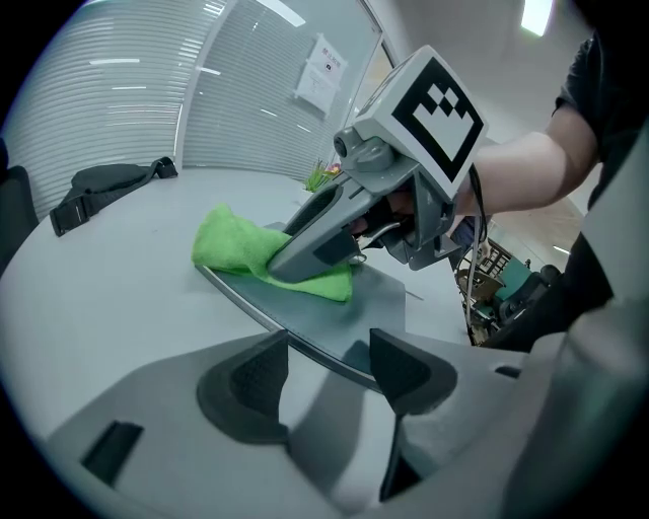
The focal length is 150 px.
The Euclidean distance from the spot at pixel (302, 323) to the notebook @ (380, 304) measures 8.8 cm.
The notebook @ (380, 304) is at a depth of 15.3 cm.
The range from the camera to the spot at pixel (247, 213) is 26.9 cm.
Judging by eye, the spot at pixel (302, 323) is 10.9 cm from the camera.
Of the spot at pixel (434, 331) and the spot at pixel (438, 168), the camera is farther from the spot at pixel (434, 331).
From the camera's viewpoint, the closer of the spot at pixel (425, 140) and the spot at pixel (314, 340) is the spot at pixel (425, 140).
The picture puts the spot at pixel (407, 154) at a depth of 8.1 cm.
The straight-line distance between the spot at pixel (425, 140) and the spot at pixel (438, 168) is 2.0 cm.
